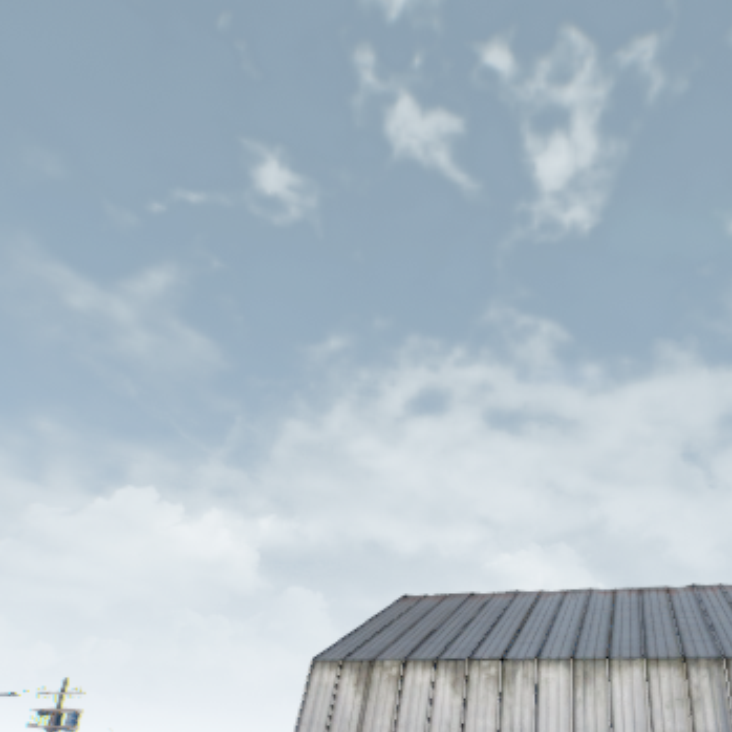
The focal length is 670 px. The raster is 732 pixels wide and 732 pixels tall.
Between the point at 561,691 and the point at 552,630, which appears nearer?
the point at 561,691

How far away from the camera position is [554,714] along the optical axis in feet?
77.3

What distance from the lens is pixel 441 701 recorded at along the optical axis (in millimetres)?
25583

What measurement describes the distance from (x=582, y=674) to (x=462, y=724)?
5168 millimetres

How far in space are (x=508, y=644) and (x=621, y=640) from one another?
491cm

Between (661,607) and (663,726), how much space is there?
10134 mm

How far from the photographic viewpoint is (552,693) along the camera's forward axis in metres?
24.2

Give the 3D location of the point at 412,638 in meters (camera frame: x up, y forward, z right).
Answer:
(-13.37, 30.76, 2.27)

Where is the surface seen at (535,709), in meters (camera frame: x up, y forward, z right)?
(-13.59, 23.94, 6.64)

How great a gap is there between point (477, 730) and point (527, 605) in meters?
11.6

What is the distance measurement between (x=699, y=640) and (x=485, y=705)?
30.8 feet

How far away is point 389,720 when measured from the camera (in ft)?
84.7

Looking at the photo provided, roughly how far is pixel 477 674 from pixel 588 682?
4.57m

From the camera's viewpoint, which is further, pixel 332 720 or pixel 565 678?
pixel 332 720

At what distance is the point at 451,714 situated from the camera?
25.0 metres

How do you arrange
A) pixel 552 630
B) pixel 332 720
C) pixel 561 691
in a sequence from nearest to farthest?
pixel 561 691, pixel 332 720, pixel 552 630

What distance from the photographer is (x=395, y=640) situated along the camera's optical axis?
3076 cm

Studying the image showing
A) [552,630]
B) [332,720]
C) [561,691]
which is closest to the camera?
[561,691]

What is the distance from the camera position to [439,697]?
25.7 meters

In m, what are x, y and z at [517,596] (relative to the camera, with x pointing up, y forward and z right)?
(-13.80, 37.09, 8.93)

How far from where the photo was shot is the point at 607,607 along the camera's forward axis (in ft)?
106

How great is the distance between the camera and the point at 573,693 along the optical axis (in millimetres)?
23869

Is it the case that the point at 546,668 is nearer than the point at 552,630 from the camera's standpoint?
Yes
